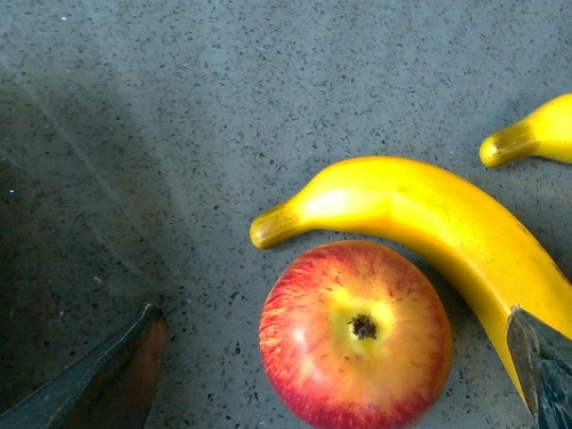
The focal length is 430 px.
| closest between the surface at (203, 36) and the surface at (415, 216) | the surface at (415, 216) |
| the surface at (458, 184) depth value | 0.186 metres |
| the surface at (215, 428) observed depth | 0.176 metres |
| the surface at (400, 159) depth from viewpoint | 0.193 metres |
